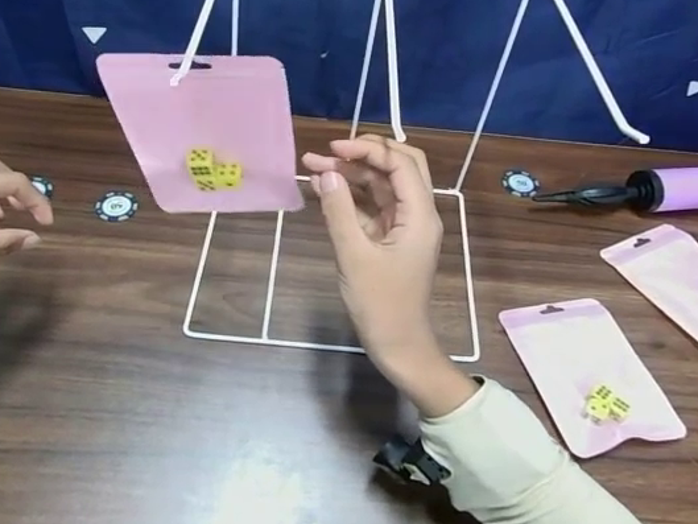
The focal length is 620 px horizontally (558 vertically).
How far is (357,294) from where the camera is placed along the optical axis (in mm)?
362

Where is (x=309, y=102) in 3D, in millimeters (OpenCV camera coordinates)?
(-45, -201, 688)

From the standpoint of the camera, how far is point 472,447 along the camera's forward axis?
1.204ft

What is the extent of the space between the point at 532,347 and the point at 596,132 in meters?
0.317

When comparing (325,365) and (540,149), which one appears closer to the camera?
(325,365)

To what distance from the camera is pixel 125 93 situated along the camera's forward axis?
13.32 inches

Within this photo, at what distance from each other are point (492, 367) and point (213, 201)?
294 mm

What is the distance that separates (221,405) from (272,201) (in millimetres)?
200

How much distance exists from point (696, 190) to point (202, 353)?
534 mm

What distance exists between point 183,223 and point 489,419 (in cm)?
36.6

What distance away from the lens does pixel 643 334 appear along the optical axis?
596 millimetres

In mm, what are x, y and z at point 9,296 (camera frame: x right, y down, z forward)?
(-302, 34, 544)

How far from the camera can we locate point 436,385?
372 millimetres

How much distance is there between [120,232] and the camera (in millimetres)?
595

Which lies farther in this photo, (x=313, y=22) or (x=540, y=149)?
(x=540, y=149)

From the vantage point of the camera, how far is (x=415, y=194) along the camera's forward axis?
0.359 metres

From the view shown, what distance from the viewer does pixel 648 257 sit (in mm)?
646

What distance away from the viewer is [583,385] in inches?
21.73

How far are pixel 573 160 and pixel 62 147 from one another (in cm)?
57.5

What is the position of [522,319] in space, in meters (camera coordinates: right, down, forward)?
(0.159, 0.056, 0.591)
